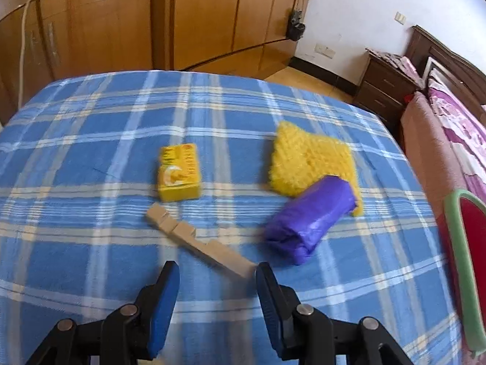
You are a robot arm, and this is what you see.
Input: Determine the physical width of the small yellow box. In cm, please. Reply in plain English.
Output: To fit around the small yellow box, the fingers should spread 2.8 centimeters.
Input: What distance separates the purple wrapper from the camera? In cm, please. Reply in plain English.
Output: Relative to the camera, the purple wrapper sits at a depth of 11.9 centimeters.
